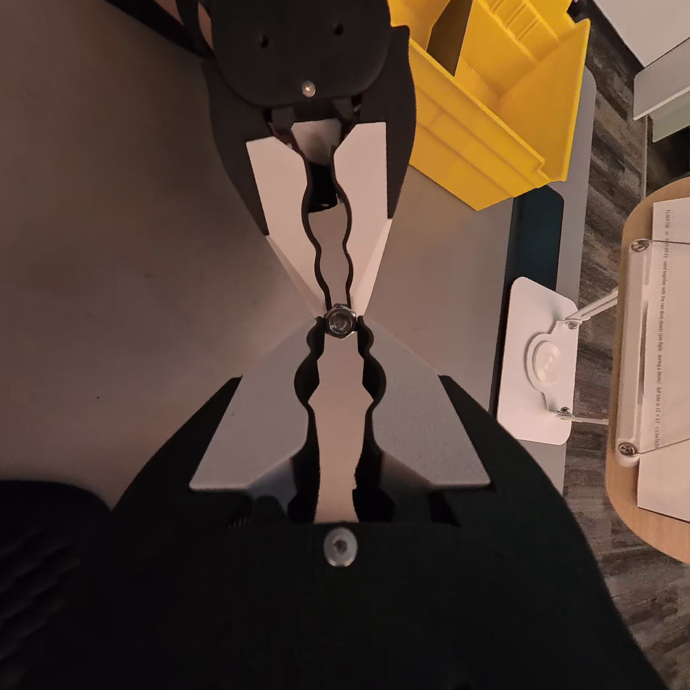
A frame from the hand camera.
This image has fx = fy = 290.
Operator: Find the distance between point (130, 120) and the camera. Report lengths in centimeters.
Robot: 22.6 centimeters
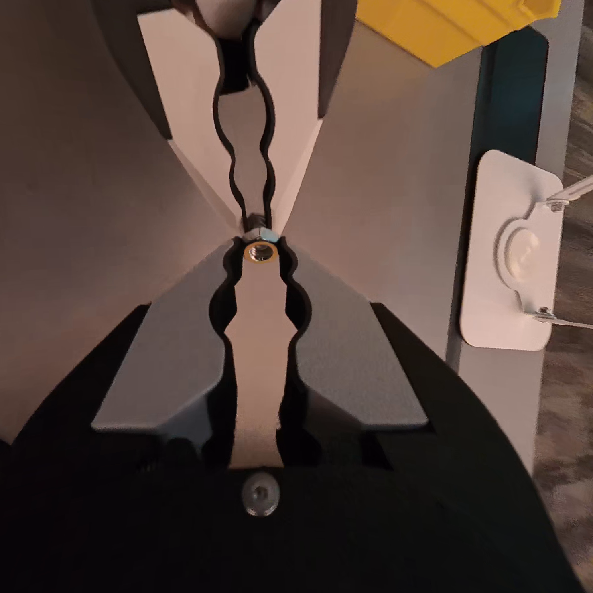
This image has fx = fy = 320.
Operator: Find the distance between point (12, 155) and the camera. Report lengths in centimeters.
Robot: 18.0 centimeters
